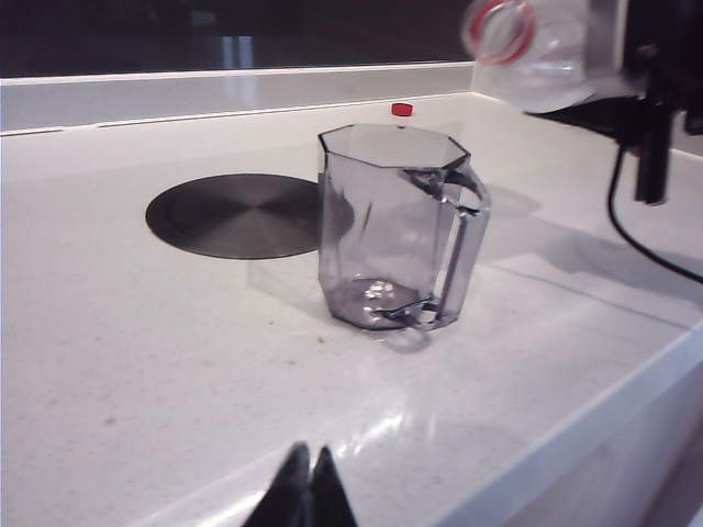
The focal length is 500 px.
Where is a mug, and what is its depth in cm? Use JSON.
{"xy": [400, 224], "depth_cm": 25.1}
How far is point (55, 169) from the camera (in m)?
0.462
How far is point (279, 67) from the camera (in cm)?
73.8
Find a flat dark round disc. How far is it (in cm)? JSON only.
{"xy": [236, 213], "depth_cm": 41.0}
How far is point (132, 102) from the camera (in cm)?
61.1
